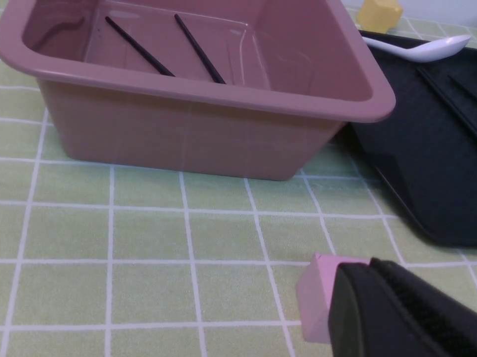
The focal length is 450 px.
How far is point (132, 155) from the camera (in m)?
0.29
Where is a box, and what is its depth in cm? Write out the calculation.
Pixel: (192, 129)
Endpoints: (40, 90), (392, 90)
Span in the image = 392 - 40 = 352 px
Actual span ~ 20.2 cm
Depth = focal length * actual span / span in the image = 450 * 20.2 / 352 = 25.8 cm
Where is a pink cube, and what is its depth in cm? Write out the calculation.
Pixel: (315, 298)
Endpoints: (302, 334), (341, 256)
Span in the image = sqrt((341 - 302)**2 + (334 - 256)**2) = 87 px
Actual span ~ 4.7 cm
Depth = focal length * actual span / span in the image = 450 * 4.7 / 87 = 24.3 cm
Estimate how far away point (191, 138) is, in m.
0.27
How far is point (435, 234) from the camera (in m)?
0.31
